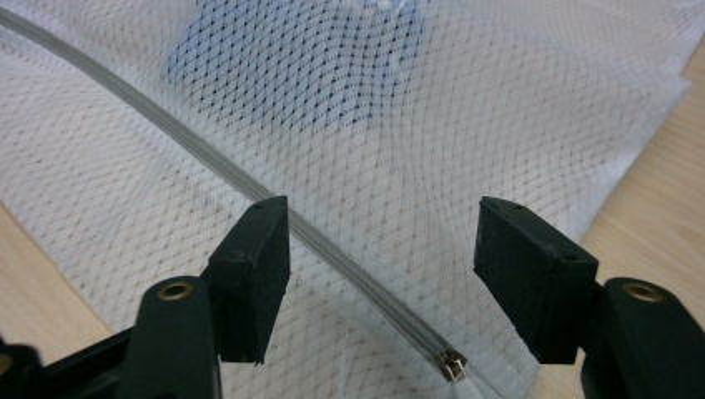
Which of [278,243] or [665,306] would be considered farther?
[278,243]

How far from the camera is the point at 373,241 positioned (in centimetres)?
17.3

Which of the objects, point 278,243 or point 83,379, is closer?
point 83,379

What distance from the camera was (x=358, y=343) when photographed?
155 millimetres

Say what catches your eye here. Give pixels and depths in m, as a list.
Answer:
- small shiny metal slider (453, 368): 0.149 m
- smooth grey zip tape (246, 180): 0.191 m

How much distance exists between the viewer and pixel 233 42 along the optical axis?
0.646ft

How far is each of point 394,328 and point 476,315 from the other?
0.121 feet

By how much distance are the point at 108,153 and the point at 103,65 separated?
2.75 inches

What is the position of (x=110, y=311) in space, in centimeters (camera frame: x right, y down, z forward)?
(-10.8, 5.0, 16.1)

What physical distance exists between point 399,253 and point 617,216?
0.129 metres

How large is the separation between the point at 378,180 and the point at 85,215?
152 millimetres

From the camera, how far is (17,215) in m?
0.184

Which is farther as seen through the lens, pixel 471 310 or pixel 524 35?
pixel 524 35

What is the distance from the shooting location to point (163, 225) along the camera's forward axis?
7.12 inches

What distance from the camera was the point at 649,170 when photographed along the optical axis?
0.715 feet

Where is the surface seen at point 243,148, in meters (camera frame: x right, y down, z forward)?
(-0.059, -0.028, 0.198)

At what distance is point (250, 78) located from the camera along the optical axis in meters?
0.199

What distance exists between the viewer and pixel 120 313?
0.161 m
